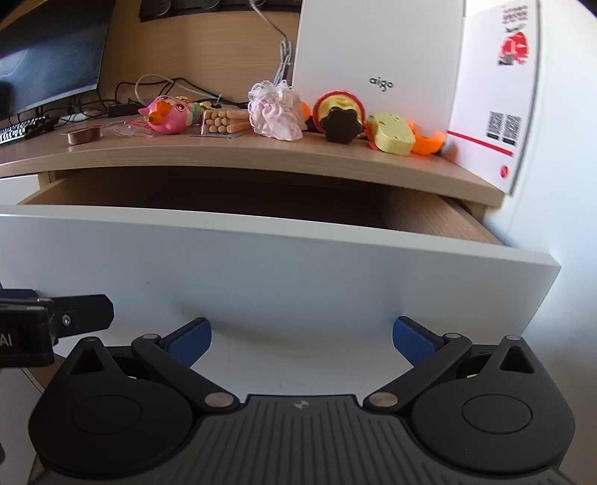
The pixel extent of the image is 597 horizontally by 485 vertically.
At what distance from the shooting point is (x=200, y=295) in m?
0.113

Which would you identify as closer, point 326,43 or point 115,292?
point 115,292

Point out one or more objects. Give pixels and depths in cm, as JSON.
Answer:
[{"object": "dark flower", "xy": [340, 118], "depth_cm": 23.7}, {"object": "small brown cup", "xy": [84, 135], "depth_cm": 21.0}, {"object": "pink pig toy", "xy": [170, 114], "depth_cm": 22.1}, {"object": "counter", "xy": [224, 153], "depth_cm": 19.6}, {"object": "pale yellow block", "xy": [392, 134], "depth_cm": 24.2}, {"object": "frilly pink-and-white cloth", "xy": [276, 112], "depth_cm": 21.7}]

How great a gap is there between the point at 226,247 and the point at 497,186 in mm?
255

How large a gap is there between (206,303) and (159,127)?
20.1 cm

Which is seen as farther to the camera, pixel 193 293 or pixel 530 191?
pixel 530 191

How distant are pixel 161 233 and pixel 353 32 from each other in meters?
0.314

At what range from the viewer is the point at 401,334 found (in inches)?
4.32

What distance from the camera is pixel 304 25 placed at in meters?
0.245

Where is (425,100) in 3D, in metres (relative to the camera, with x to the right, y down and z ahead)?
(0.158, -0.191, 0.288)

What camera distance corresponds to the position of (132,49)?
0.537 metres

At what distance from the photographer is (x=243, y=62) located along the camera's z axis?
60.3 centimetres

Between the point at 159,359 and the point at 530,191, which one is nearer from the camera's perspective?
the point at 159,359

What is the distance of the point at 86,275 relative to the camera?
0.357 feet

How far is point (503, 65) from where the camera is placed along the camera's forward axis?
6.99 inches

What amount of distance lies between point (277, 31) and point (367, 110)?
1.637 feet

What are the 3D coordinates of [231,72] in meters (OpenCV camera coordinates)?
(-0.185, -0.479, 0.617)

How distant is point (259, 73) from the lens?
624 millimetres
